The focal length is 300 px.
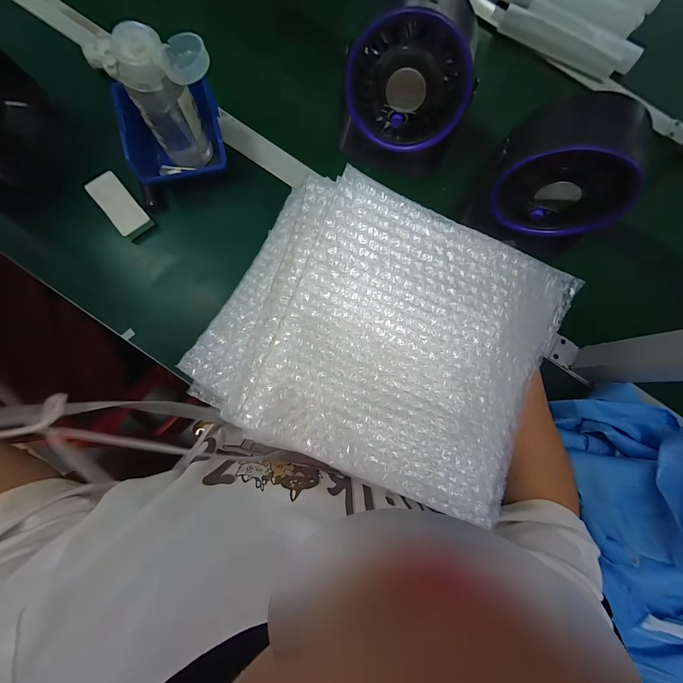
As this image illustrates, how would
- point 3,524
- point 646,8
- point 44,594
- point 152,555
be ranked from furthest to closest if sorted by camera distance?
point 646,8, point 3,524, point 152,555, point 44,594

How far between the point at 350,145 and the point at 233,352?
342 mm

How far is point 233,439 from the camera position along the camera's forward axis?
0.331 metres

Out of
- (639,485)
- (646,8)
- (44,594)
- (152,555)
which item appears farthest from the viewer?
(646,8)

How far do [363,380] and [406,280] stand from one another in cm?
10.5

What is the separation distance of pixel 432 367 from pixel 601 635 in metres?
0.227

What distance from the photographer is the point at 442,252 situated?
0.952 ft

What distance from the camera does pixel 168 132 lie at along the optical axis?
37.3 centimetres

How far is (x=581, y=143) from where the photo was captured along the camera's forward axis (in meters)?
0.304

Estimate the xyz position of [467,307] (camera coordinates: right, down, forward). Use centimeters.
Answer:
(12.3, -3.3, 29.7)

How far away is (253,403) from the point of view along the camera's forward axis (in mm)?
282

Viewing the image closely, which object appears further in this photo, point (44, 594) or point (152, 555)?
point (152, 555)

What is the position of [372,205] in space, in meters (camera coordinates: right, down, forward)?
(0.028, -0.127, 0.282)

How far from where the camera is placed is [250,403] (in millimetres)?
284

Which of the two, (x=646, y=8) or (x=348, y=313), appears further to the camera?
(x=646, y=8)

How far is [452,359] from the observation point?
0.299 meters

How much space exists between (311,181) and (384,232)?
0.089 meters

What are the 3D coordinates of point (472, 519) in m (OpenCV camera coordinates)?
(0.118, 0.161, 0.275)

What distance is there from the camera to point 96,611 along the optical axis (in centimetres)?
15.3

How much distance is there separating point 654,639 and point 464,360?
0.332m

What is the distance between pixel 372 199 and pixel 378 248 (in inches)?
1.72

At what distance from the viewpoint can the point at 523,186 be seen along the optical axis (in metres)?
0.349

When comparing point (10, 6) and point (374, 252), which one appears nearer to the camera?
point (374, 252)
